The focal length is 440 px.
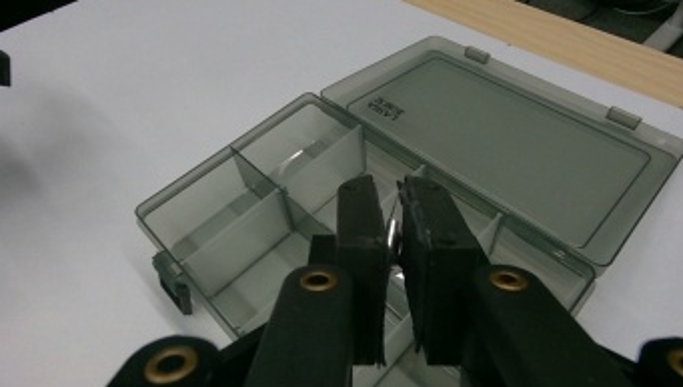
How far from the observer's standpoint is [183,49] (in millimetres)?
407

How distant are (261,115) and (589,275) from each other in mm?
247

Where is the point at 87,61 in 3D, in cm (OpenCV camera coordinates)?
(-23.8, -12.4, 40.9)

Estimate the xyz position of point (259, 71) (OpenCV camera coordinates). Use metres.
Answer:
(-0.070, -0.105, 0.374)

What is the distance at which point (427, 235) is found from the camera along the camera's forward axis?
7.8cm

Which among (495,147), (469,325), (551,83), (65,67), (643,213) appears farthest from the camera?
(65,67)

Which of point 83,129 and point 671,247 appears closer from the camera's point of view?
point 671,247

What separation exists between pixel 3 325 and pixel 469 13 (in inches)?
17.97

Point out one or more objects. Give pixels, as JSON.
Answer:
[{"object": "box", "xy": [229, 209]}]

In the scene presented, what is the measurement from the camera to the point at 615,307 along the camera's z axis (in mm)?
220

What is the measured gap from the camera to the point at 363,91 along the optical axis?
0.314 m

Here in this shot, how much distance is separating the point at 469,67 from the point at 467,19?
0.125 metres

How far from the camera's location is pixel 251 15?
0.435 metres

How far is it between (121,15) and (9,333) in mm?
342

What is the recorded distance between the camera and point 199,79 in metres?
0.375

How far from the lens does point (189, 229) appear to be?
0.888 ft

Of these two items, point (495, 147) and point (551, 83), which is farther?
point (551, 83)

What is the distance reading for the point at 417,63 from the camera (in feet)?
1.127
